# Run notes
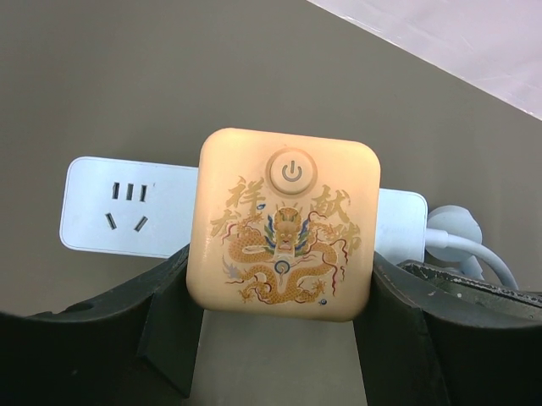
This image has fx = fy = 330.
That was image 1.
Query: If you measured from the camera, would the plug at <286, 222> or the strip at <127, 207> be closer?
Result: plug
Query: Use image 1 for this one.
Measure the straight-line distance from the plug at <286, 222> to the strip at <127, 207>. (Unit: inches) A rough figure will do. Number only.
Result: 3
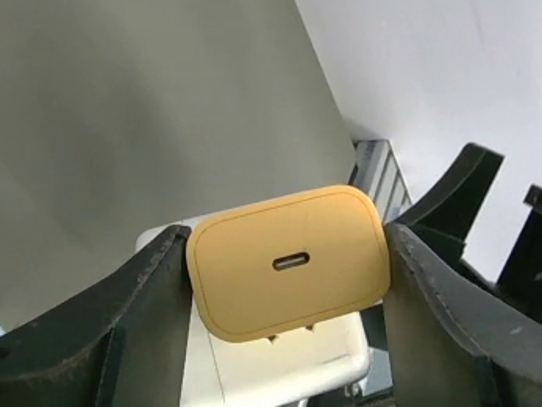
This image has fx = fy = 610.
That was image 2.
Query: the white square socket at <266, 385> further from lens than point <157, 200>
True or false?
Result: false
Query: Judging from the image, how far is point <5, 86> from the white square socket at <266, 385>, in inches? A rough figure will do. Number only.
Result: 6
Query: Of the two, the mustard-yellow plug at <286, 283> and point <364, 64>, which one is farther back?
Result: point <364, 64>
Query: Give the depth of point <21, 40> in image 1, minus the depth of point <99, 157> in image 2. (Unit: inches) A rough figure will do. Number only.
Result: -3
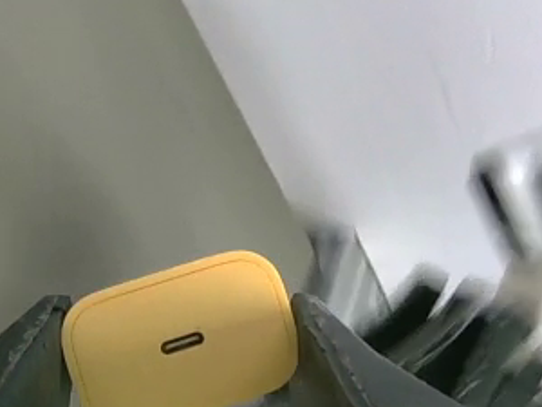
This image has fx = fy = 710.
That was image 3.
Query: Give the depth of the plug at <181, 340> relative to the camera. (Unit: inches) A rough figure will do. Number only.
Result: 5
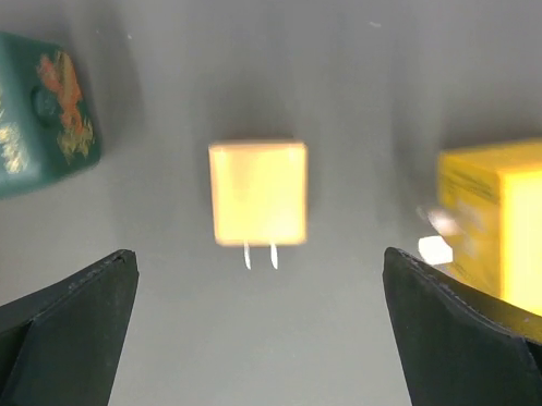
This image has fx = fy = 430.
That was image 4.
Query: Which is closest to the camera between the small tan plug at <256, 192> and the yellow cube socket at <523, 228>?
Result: yellow cube socket
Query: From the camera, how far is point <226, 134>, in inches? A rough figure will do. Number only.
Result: 8
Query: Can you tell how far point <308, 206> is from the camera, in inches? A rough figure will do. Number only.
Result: 8
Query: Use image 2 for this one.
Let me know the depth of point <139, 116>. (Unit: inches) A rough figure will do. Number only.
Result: 11
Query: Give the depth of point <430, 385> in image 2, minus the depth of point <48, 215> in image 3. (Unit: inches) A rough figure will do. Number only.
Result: -8
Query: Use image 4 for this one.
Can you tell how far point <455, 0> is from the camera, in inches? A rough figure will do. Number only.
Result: 7
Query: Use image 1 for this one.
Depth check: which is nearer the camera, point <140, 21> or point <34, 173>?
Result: point <34, 173>
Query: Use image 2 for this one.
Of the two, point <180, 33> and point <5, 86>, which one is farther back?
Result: point <180, 33>
